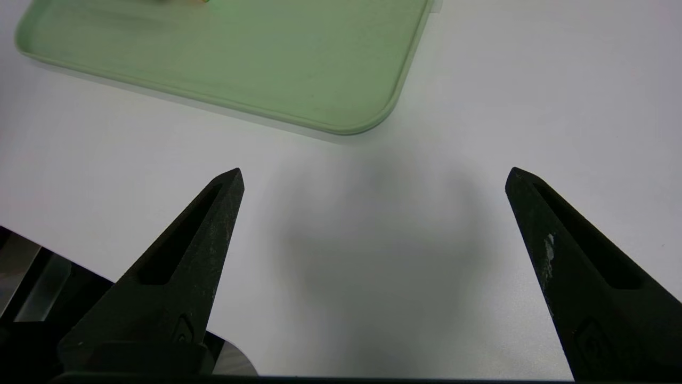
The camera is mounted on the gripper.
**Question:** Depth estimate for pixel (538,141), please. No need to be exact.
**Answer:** About 197 millimeters from the camera.

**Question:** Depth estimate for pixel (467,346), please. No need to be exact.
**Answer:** About 177 millimeters from the camera.

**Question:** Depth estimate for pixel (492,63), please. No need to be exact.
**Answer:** About 217 millimeters from the camera.

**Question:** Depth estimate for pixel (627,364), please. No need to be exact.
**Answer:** About 64 millimeters from the camera.

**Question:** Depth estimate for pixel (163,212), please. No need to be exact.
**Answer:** About 244 millimeters from the camera.

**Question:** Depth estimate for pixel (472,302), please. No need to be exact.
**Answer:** About 182 millimeters from the camera.

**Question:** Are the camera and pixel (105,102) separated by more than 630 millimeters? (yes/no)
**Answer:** No.

